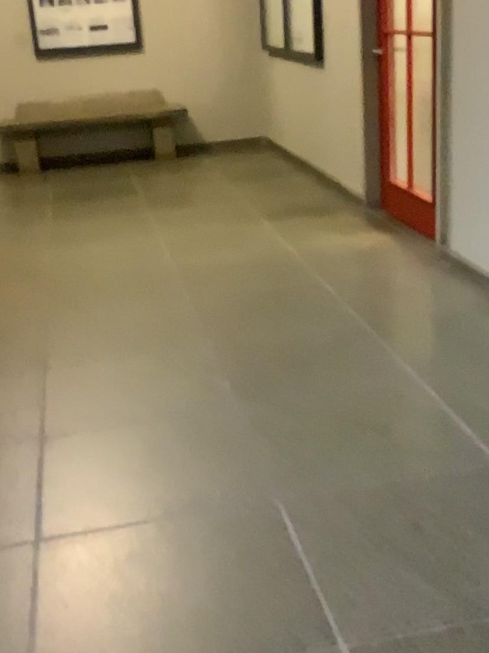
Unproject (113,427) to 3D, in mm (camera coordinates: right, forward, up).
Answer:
(-450, 3287, -348)

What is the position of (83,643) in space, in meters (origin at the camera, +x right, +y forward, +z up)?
(-0.37, 2.21, -0.74)

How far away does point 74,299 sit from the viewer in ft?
15.5

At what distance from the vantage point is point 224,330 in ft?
13.6

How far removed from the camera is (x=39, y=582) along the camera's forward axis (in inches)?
96.8

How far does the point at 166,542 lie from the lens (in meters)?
2.59

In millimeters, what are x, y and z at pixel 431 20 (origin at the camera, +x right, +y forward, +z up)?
(933, 4690, 1519)

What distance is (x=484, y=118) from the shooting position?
4292mm

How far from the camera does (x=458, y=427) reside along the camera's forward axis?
122 inches

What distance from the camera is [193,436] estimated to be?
3180mm

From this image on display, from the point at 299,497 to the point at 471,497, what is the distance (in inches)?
19.3

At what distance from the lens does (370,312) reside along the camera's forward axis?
13.9 ft

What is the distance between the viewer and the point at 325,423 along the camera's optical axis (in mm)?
3208
